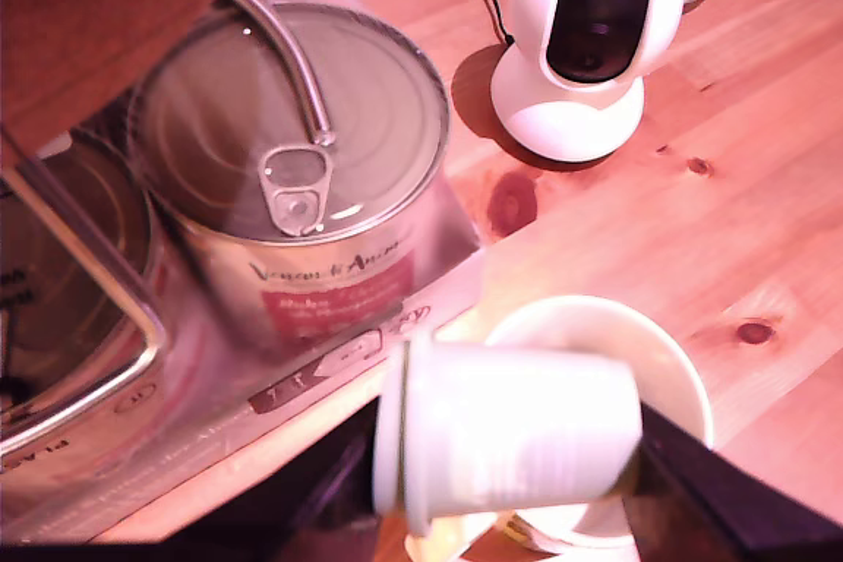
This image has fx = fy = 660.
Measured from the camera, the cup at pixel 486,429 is 98 millimeters away.
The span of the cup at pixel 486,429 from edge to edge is 25 millimeters.
